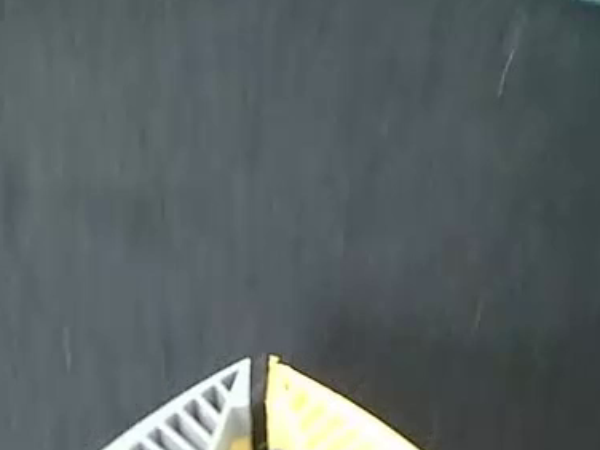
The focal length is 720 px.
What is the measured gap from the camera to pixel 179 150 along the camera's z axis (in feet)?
0.528

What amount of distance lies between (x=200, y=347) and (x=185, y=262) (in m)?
0.019

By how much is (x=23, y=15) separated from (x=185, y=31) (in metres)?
0.038

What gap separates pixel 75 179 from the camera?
16.1 centimetres

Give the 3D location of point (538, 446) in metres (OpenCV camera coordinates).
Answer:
(0.048, 0.045, 0.145)

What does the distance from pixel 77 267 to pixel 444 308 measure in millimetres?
79

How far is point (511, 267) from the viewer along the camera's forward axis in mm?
153

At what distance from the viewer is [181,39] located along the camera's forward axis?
0.547 ft

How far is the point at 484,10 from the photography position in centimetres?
16.4

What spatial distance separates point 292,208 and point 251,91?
0.093 ft

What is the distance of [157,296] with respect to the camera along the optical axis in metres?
0.155

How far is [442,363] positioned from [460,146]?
0.153 ft

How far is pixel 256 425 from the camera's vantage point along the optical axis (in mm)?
123

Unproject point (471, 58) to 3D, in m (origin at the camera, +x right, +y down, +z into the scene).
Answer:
(0.038, -0.036, 0.162)

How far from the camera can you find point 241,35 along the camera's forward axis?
0.166 m

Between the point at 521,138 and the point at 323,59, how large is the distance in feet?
0.152

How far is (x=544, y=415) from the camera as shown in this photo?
0.146 metres

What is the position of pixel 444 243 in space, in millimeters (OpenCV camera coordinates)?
(31, 4, 154)
